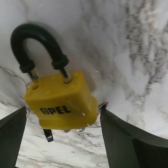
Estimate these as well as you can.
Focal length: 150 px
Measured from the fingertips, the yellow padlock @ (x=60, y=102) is 49 millimeters away.
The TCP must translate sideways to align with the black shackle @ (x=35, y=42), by 16 millimeters left.
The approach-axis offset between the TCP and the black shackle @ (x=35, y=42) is 7 millimeters.
